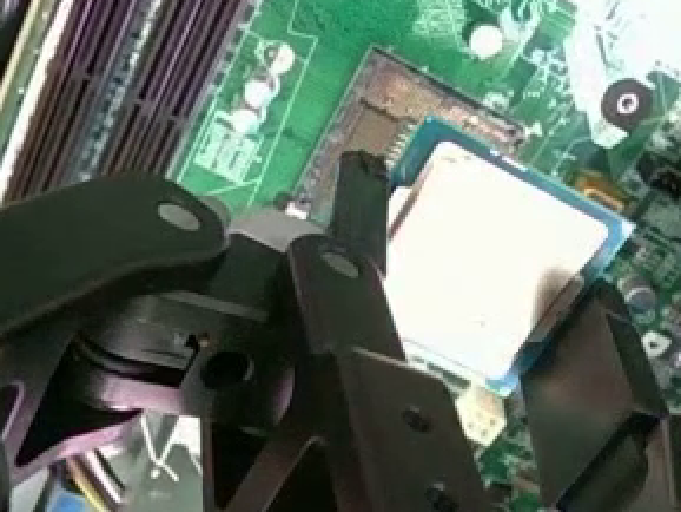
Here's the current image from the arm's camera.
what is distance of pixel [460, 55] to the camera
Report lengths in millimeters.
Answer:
215 mm
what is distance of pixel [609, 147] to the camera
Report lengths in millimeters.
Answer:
224 mm
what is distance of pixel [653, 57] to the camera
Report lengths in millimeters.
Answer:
213 mm
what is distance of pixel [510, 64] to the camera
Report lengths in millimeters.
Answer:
215 mm
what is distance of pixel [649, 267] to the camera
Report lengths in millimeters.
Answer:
239 mm
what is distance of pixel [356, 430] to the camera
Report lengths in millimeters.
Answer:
82 mm
